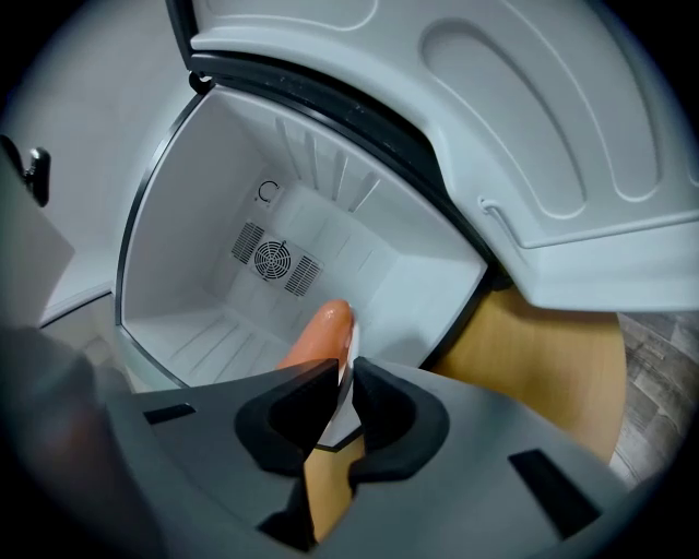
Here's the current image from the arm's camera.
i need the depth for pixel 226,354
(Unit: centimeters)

About 25.4 centimeters from the camera.

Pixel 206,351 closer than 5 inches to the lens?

Nope

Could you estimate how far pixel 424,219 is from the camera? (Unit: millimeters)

Close to 178 millimeters.

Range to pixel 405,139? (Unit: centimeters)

That's 8.6 centimeters.

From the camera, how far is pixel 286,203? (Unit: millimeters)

331 millimeters, roughly.

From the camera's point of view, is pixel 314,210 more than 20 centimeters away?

Yep

